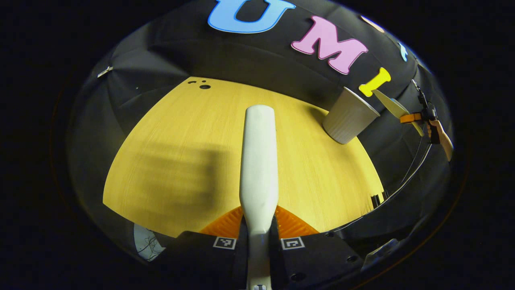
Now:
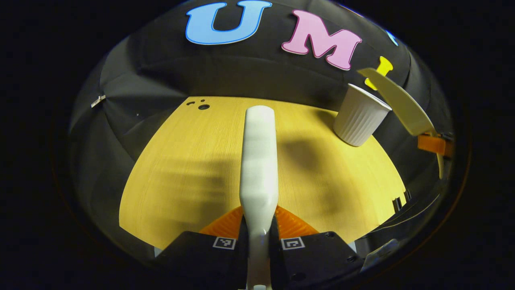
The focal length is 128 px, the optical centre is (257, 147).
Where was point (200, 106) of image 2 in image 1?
[201, 86]
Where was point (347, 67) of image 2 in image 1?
[346, 72]
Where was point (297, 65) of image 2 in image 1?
[300, 62]
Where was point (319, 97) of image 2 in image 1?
[312, 94]
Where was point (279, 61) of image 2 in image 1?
[285, 56]
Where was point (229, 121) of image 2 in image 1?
[228, 104]
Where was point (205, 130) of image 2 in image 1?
[204, 110]
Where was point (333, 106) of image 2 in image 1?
[325, 105]
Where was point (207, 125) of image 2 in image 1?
[206, 106]
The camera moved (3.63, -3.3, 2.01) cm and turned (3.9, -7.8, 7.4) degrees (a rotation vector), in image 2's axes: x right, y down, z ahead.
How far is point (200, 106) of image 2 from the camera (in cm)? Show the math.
Match in image 1: (201, 86)
Lens distortion: too large to triangulate
Depth: about 55.2 cm
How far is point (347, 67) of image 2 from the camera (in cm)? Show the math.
Match in image 1: (346, 72)
Lens distortion: too large to triangulate
Depth: about 39.9 cm
